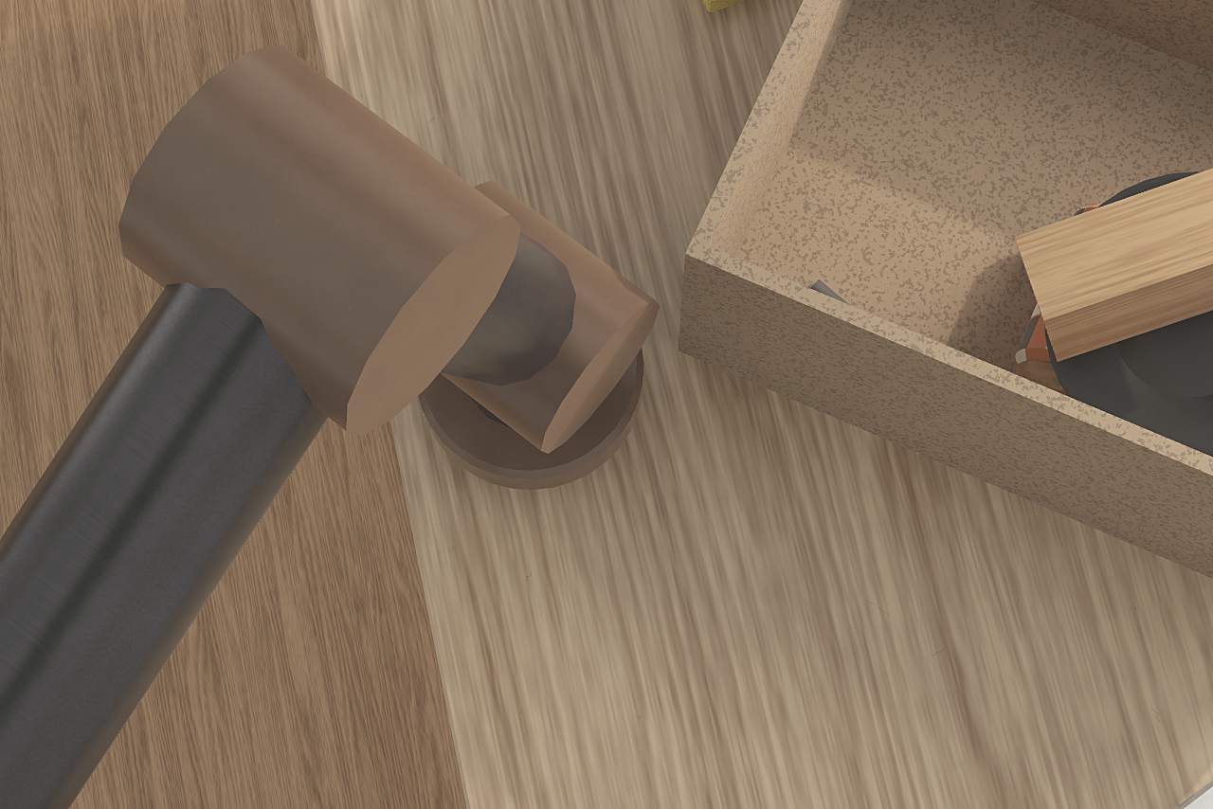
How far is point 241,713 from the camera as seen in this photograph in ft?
6.034

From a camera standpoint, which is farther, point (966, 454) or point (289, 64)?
point (966, 454)

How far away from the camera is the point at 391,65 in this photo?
1.254 metres

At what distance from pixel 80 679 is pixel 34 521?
59 mm

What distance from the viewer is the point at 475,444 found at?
1.155 metres

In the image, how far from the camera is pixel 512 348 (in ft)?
3.079

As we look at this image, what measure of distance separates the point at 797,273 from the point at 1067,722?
30.0 centimetres

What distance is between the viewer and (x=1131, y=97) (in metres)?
1.240

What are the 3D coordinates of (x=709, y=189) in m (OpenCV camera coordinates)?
(0.061, -0.128, 1.230)

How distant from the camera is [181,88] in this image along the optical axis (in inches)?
78.67

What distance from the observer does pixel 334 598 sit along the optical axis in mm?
1866

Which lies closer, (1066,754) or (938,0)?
(1066,754)

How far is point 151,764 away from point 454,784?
0.270m

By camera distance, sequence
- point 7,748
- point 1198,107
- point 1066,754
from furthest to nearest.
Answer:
point 1198,107, point 1066,754, point 7,748

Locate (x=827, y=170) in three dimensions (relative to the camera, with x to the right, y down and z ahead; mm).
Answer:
(132, -140, 1229)

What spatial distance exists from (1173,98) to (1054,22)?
85 mm

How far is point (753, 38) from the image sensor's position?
1.256 metres

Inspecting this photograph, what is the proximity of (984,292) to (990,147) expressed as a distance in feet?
0.300

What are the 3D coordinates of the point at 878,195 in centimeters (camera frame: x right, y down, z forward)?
(16.2, -12.4, 122.5)

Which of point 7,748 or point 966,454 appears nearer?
point 7,748

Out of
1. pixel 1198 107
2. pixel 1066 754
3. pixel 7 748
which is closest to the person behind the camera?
pixel 7 748

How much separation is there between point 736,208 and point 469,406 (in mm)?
190

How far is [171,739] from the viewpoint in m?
1.834
